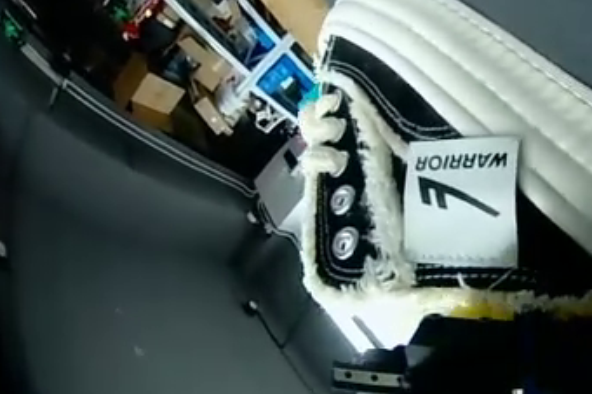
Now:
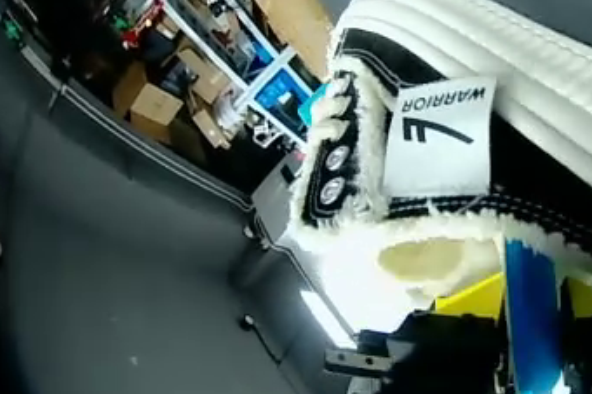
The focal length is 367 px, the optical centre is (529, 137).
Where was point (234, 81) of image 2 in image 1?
[235, 67]
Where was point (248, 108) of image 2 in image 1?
[250, 94]
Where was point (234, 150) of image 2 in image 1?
[236, 136]
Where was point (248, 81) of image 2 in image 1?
[249, 67]
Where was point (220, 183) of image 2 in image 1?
[223, 170]
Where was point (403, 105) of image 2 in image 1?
[416, 161]
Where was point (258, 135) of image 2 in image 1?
[261, 120]
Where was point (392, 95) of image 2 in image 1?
[396, 134]
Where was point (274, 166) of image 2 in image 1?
[276, 151]
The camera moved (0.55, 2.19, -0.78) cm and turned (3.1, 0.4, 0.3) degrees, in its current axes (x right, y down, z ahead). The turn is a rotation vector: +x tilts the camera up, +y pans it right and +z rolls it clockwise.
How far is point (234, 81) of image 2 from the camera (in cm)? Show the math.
In image 1: (235, 67)
Lens distortion: too large to triangulate
Depth ≈ 203.6 cm
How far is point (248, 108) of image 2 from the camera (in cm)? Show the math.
In image 1: (250, 94)
Lens distortion: too large to triangulate
Depth ≈ 237.5 cm
